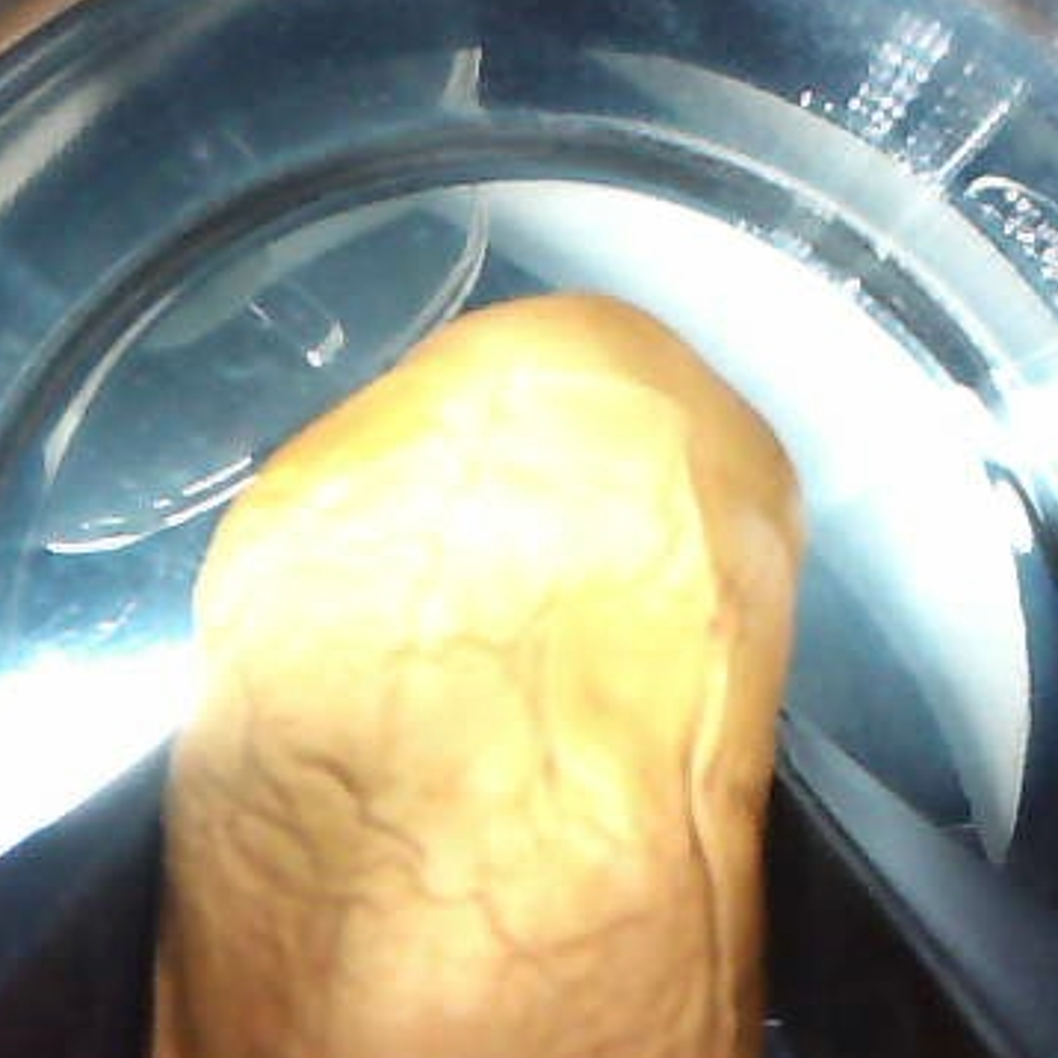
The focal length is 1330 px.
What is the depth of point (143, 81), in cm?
15.9
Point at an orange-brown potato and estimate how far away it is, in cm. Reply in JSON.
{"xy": [489, 619], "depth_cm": 9.3}
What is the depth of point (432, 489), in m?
0.10
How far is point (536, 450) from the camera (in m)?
0.10
